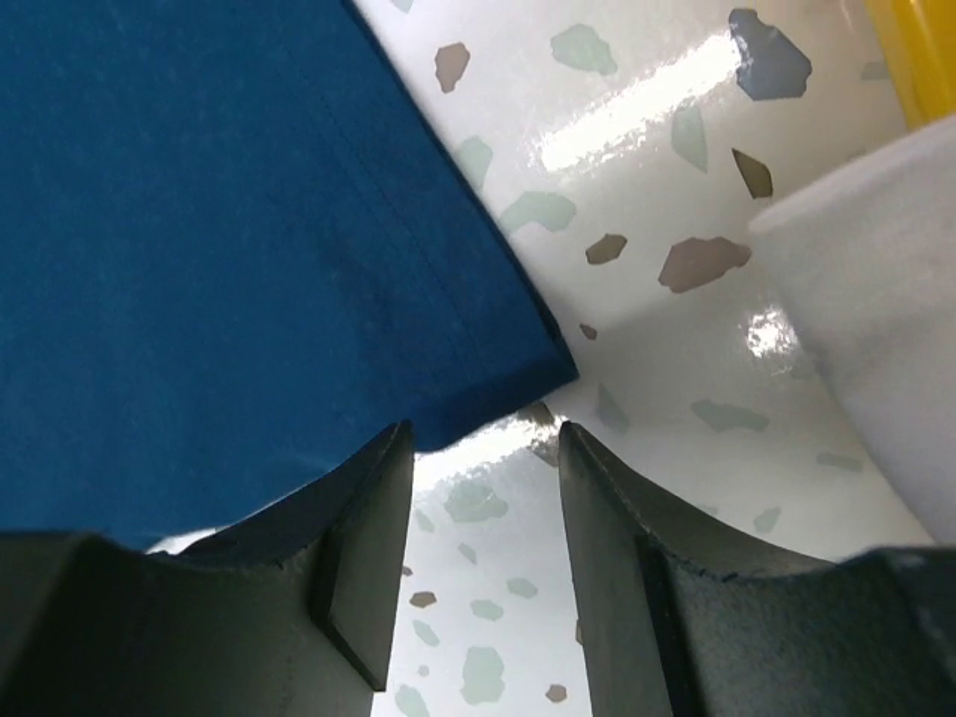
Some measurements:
(1) Tell me whether the navy cloth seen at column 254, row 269 is left or right of the end effector.
A: right B: left
Solution: B
(2) The yellow bin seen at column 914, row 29 right of the gripper?
A: No B: Yes
Solution: B
(3) fingertips to the navy cloth, forward component along the gripper's pointing direction only?
A: 53mm B: 335mm C: 181mm D: 97mm
Solution: A
(4) Find the distance between the yellow bin and the camera.
A: 62mm B: 23mm C: 38mm D: 101mm
Solution: D
